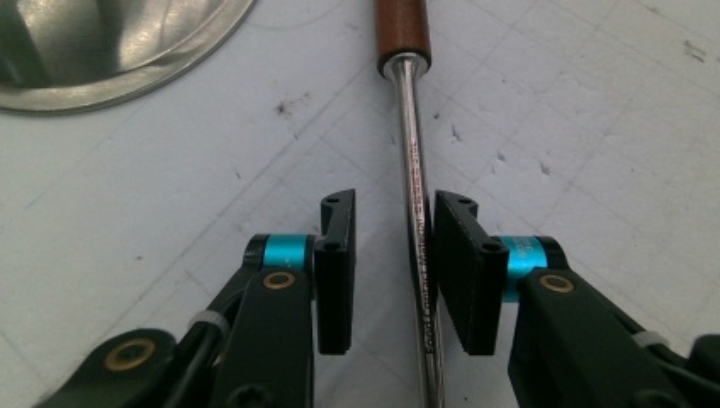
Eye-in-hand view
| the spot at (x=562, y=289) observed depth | 6.6 cm |
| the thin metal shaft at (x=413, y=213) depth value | 9.1 cm |
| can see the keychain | no |
